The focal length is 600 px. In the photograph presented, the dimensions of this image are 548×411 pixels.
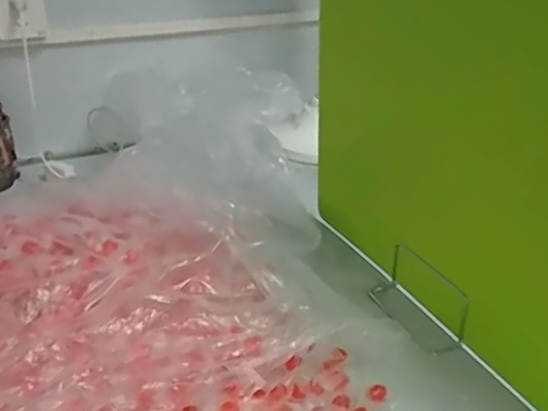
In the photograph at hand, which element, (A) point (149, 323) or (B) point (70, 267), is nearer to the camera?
(A) point (149, 323)

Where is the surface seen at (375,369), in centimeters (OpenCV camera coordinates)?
(12.2, 19.6, 70.9)

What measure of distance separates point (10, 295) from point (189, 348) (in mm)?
226

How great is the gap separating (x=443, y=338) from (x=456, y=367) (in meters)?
0.05

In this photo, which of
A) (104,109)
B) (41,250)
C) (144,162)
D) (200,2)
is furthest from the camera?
(200,2)

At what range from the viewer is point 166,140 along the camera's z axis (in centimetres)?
110.3

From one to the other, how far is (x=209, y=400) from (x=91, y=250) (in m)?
0.28

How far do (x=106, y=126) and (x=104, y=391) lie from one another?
76.3 cm

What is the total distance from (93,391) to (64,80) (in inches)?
29.78

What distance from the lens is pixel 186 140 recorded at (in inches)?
44.16

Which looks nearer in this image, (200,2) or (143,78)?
(143,78)

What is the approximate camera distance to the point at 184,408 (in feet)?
2.15

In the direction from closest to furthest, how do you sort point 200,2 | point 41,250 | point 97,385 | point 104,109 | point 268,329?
point 97,385, point 268,329, point 41,250, point 104,109, point 200,2

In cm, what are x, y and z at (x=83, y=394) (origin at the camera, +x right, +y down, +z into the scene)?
(-19.7, 19.6, 63.3)

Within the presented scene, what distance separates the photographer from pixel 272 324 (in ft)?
2.34

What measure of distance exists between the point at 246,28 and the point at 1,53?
492 mm

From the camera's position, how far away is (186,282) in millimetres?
759

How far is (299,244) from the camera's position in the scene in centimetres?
97.9

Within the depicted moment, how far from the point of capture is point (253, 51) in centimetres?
132.7

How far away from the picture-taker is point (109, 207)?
0.92 meters

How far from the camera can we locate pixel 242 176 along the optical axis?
3.431ft

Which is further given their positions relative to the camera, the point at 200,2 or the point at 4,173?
the point at 200,2

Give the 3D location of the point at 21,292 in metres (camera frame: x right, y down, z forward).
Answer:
(-0.301, 0.104, 0.734)
